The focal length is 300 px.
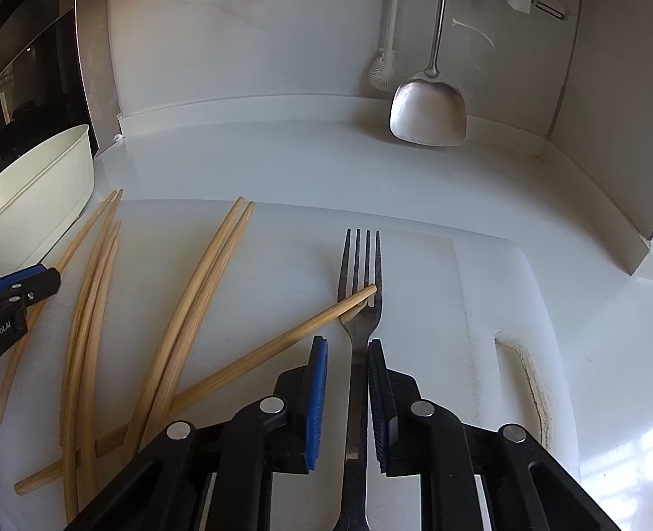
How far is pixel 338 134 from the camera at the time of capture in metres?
0.361

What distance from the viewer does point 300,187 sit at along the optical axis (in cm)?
25.7

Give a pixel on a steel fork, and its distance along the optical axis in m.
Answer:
[358, 388], 0.117 m

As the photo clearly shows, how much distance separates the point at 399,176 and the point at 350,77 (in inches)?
8.25

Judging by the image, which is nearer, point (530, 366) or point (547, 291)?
point (530, 366)

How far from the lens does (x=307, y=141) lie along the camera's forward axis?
342mm

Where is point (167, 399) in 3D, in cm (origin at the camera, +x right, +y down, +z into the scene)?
(-7.1, 5.7, 10.9)

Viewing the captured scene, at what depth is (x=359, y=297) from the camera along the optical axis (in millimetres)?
151

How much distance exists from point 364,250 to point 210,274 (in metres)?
0.092

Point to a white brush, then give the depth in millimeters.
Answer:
(383, 71), 342 millimeters

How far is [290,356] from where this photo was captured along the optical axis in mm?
131

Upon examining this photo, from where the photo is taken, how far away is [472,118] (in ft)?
1.214

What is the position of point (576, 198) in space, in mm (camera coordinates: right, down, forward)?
(333, -97, 292)

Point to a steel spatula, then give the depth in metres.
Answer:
(427, 115), 0.312 metres

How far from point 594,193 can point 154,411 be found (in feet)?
1.524

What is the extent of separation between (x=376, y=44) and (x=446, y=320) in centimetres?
38.4

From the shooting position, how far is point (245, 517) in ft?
0.132

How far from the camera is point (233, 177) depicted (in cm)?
27.1

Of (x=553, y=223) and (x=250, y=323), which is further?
(x=553, y=223)

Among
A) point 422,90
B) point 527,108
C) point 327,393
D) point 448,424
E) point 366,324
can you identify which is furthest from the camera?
point 527,108
